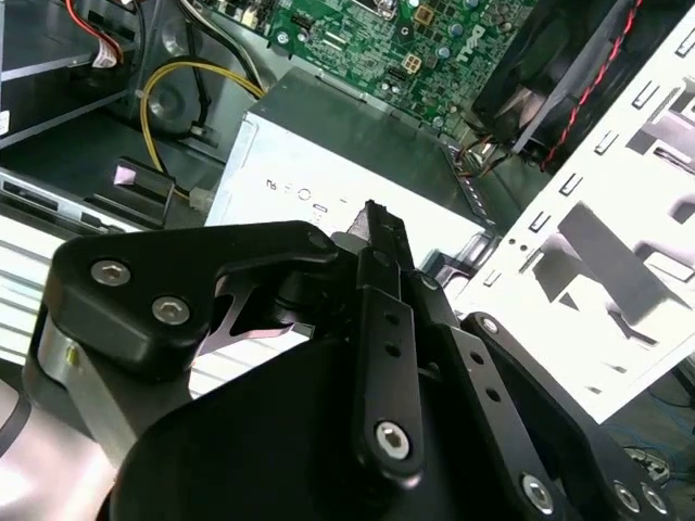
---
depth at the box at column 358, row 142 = 241 mm
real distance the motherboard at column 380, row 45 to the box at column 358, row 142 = 111 mm
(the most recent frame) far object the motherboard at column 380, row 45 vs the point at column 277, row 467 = The motherboard at column 380, row 45
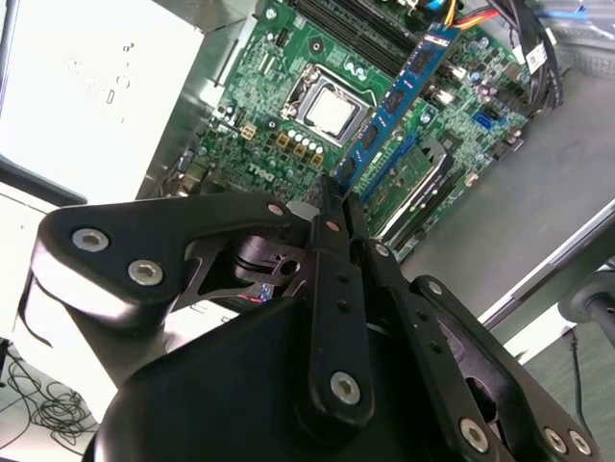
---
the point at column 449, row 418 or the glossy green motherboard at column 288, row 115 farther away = The glossy green motherboard at column 288, row 115
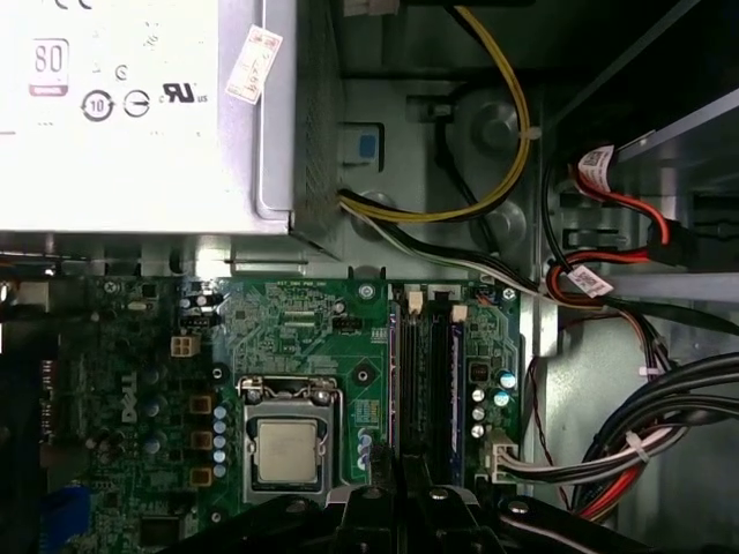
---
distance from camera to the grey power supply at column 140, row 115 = 93 mm
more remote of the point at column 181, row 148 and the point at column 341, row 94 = The point at column 341, row 94
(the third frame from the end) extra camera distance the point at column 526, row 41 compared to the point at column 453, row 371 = 157 mm
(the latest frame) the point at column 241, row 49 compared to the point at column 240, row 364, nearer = The point at column 241, row 49
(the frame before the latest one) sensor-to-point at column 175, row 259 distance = 80 mm
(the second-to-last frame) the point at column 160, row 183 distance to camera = 299 mm
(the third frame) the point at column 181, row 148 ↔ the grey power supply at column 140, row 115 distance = 11 mm
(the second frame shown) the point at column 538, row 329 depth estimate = 500 mm
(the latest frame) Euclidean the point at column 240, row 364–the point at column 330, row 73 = 145 mm
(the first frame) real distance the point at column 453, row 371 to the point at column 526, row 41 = 232 mm
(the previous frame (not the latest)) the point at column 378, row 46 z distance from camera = 302 mm
